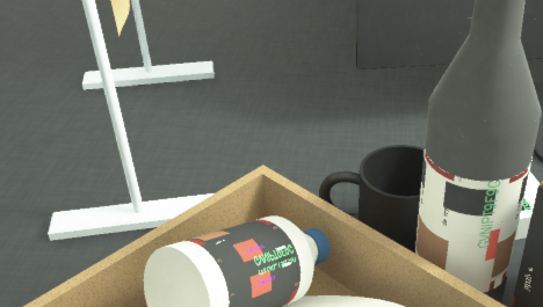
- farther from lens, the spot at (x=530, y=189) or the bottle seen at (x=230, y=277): the spot at (x=530, y=189)
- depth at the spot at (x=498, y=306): 17.4 inches
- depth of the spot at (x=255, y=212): 23.6 inches
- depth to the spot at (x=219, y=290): 16.9 inches
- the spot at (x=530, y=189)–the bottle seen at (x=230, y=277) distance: 12.9 inches
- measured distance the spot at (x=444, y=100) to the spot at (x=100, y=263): 10.8 inches
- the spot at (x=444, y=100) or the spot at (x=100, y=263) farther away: the spot at (x=100, y=263)
